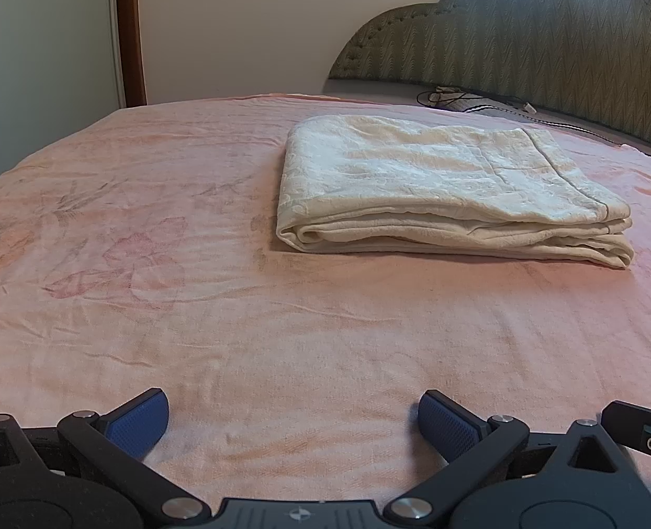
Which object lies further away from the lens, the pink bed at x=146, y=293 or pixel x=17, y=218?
Pixel x=17, y=218, by depth.
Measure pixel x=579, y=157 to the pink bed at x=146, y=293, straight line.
Looks like 65.3 cm.
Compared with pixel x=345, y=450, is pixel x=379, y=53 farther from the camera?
yes
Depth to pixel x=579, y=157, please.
It's 53.7 cm away.
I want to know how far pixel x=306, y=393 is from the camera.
About 14.8 cm from the camera.
